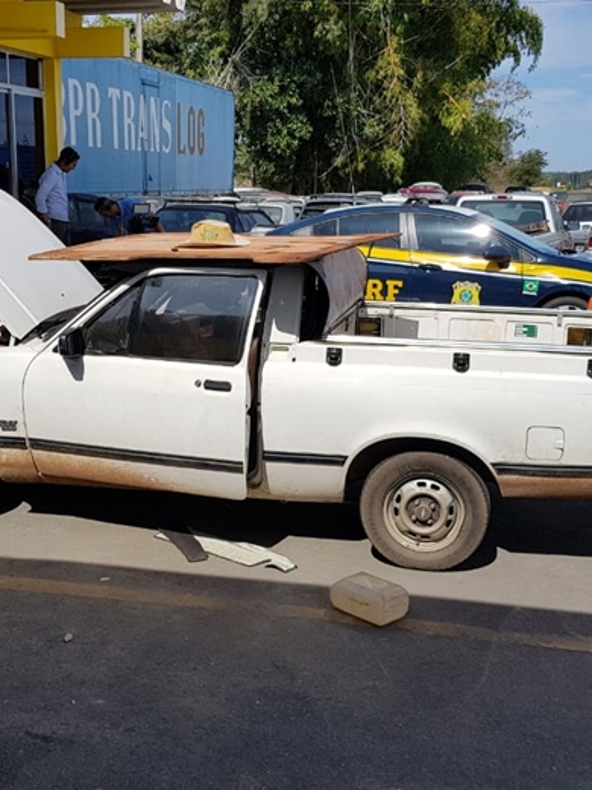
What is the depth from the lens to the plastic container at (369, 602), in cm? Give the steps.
Edges: (331, 584), (407, 613)
Real size across the line of sight ≈ 37.9 cm
Size in the image = √((407 − 331)² + (613 − 584)²) = 81 px
Focal length ≈ 1040 px
Distance from the camera = focal length × real size ÷ size in the image = 1040 × 37.9 ÷ 81 = 486.6 cm
